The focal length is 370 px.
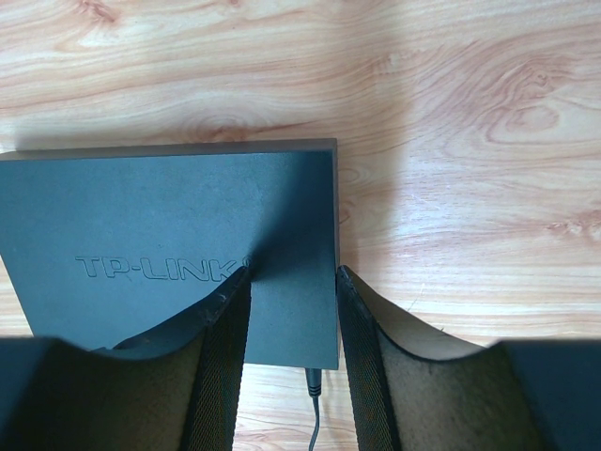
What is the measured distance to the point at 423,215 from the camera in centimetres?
15.5

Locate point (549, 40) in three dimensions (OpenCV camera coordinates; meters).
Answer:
(0.087, -0.063, 0.124)

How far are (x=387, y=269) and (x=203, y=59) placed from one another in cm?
12.0

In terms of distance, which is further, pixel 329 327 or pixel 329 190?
pixel 329 327

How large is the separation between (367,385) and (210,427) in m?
0.035

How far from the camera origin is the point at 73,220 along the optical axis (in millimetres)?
155

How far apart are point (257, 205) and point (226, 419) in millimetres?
73

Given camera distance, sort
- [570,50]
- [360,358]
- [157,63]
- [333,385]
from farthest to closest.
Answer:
[333,385], [157,63], [570,50], [360,358]

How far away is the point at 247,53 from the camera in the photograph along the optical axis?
0.142 m

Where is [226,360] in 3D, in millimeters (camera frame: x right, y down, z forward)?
(-17, 34, 91)

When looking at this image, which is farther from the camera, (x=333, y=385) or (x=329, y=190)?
(x=333, y=385)

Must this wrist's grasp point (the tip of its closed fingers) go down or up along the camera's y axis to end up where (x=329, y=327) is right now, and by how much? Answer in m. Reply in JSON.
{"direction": "down", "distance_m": 0.024}

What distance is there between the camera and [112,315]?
0.173 metres

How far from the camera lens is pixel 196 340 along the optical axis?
73 millimetres

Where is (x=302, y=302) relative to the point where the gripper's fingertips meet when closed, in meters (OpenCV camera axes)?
(0.004, 0.012, 0.003)

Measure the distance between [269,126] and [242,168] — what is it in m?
0.028

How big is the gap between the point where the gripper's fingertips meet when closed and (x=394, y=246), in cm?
4.8

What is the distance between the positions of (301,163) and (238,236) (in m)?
0.040

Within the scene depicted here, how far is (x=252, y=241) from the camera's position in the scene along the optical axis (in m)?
0.144

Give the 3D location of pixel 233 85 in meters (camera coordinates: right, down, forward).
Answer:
(-0.026, -0.056, 0.147)

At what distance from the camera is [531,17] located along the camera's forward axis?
12.2 centimetres

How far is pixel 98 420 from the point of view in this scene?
0.129ft

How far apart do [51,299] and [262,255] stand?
0.368ft

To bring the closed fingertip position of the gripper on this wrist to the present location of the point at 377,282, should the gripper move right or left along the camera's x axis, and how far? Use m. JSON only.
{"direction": "right", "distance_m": 0.039}

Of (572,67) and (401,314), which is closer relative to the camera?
(401,314)

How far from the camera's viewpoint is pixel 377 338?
0.076 metres

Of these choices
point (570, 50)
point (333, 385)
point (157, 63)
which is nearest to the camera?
point (570, 50)
